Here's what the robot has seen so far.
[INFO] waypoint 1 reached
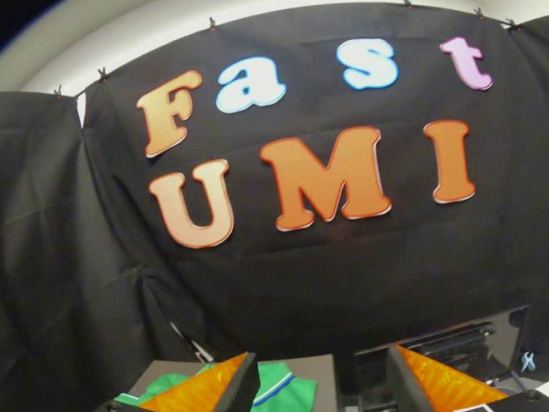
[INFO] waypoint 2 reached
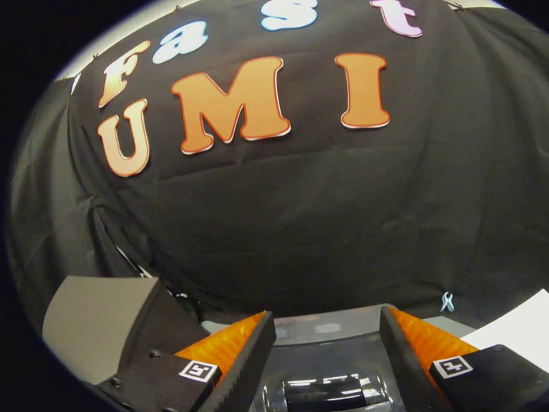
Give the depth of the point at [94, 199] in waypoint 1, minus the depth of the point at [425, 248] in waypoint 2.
0.138 meters

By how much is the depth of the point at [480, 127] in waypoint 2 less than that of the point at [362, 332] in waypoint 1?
0.313 meters

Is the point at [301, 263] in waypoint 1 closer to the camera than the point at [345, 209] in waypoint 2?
no

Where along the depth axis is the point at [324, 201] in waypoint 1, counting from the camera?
roughly 0.810 meters

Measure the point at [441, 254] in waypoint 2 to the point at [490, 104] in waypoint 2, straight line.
roughly 0.808 meters

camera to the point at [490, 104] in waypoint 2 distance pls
roughly 0.456 meters

